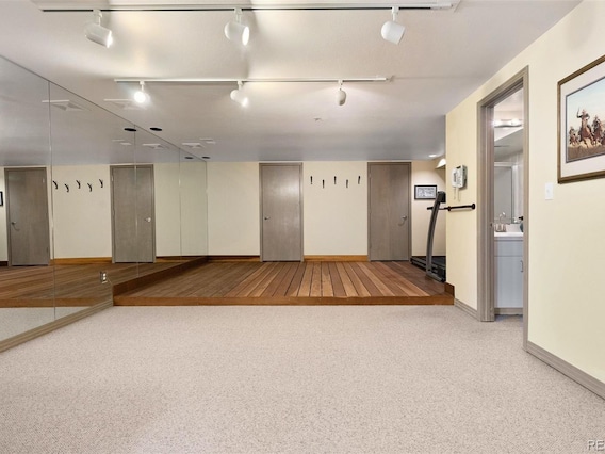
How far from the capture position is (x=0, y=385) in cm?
207

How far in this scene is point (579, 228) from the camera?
6.03ft

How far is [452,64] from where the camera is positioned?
2.52 meters

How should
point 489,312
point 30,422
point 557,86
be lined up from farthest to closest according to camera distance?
1. point 489,312
2. point 557,86
3. point 30,422

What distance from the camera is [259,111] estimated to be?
3633mm

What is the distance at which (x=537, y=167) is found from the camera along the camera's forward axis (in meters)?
2.22

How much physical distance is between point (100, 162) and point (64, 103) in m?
0.87

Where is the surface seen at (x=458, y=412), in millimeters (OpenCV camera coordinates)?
(846, 1005, 1606)

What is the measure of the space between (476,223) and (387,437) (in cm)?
235

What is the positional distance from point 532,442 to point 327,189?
18.7 ft

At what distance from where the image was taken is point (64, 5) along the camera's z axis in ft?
6.22

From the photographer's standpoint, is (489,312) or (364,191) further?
(364,191)

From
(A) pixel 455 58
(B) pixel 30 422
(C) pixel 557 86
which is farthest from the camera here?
(A) pixel 455 58

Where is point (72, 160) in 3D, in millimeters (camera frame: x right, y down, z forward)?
(-2452, -714, 3368)

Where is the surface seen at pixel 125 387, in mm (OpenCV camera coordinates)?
(-1124, 1021, 1985)

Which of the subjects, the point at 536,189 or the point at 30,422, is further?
the point at 536,189

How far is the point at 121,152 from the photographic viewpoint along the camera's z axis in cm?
430

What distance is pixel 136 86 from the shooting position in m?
3.03

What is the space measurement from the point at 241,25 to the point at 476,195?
104 inches

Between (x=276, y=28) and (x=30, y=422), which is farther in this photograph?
(x=276, y=28)

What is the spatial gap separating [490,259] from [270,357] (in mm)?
2325

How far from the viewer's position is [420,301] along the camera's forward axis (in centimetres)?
362

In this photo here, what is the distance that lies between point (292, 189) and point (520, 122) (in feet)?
14.0
